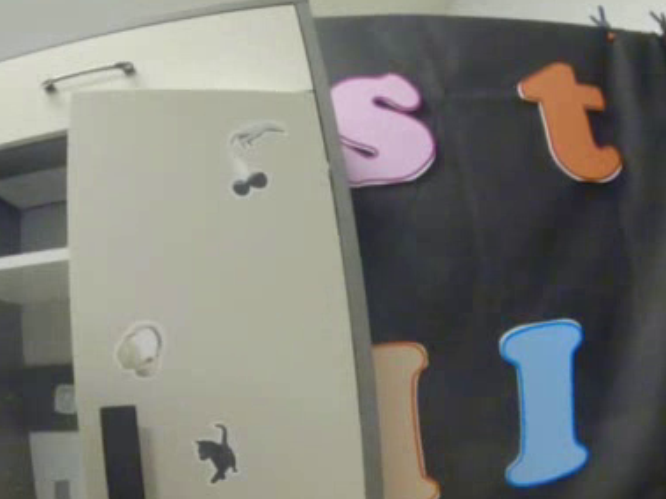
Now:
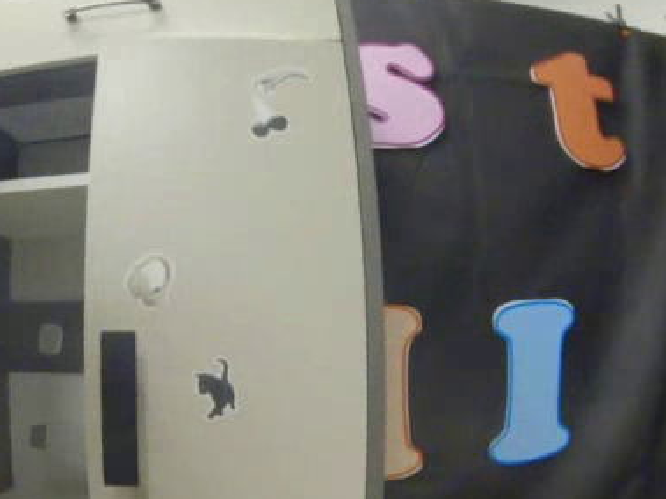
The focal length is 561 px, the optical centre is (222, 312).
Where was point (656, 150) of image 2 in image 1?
[652, 153]
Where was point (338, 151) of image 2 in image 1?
[316, 203]
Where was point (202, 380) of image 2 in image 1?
[203, 446]
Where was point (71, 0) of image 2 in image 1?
[48, 70]
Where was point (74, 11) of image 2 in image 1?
[52, 81]
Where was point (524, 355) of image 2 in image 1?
[534, 379]
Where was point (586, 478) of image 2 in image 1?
[608, 492]
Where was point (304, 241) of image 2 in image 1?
[290, 300]
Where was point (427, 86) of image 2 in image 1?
[415, 116]
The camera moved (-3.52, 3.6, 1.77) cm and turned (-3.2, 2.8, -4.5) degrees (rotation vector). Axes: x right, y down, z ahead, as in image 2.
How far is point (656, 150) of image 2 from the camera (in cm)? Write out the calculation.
Match in image 1: (652, 153)
Lens distortion: too large to triangulate
Estimated depth ~ 84.6 cm
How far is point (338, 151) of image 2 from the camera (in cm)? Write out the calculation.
Match in image 1: (316, 203)
Lens distortion: too large to triangulate
Estimated depth ~ 51.3 cm
